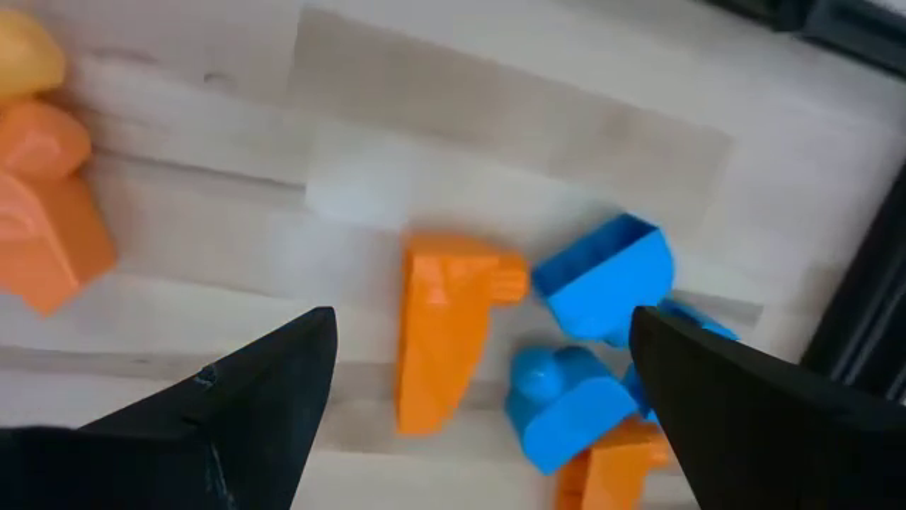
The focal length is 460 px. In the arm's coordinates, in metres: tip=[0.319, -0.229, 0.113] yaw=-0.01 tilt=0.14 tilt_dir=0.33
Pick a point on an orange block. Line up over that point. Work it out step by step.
Orange block: pixel (467, 276)
Where the gripper would land: (440, 211)
Gap right in the picture ≈ 0.009 m
Gap up in the picture ≈ -0.023 m
Picture right, in the arm's axes = (cos(yaw), sin(yaw)) = (cos(-0.01), sin(-0.01)) = (1.000, -0.010)
Picture up, in the arm's axes = (-sin(yaw), cos(yaw)) = (0.010, 1.000)
Move = gap right × picture right + gap up × picture up = 0.009 × (1.000, -0.010) + (-0.023) × (0.010, 1.000) = (0.009, -0.023) m
Goal = tip + move = (0.319, -0.229) + (0.009, -0.023) = (0.328, -0.252) m
Length of the move = √(0.009² + (-0.023)²) = 0.025 m
Lined up before the move (within 0.02 m)? 0.025 ≥ 0.02, so no
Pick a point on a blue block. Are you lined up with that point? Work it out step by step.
Blue block: pixel (571, 403)
Where the gripper would land: (440, 211)
Gap right in the picture ≈ 0.065 m
Gap up in the picture ≈ -0.096 m
Picture right, in the arm's axes = (cos(yaw), sin(yaw)) = (cos(-0.01), sin(-0.01)) = (1.000, -0.010)
Picture up, in the arm's axes = (-sin(yaw), cos(yaw)) = (0.010, 1.000)
Move = gap right × picture right + gap up × picture up = 0.065 × (1.000, -0.010) + (-0.096) × (0.010, 1.000) = (0.064, -0.097) m
Goal = tip + move = (0.319, -0.229) + (0.064, -0.097) = (0.383, -0.326) m
Length of the move = √(0.064² + (-0.097)²) = 0.116 m
Lined up (within 0.02 m)? 0.116 ≥ 0.02, so no
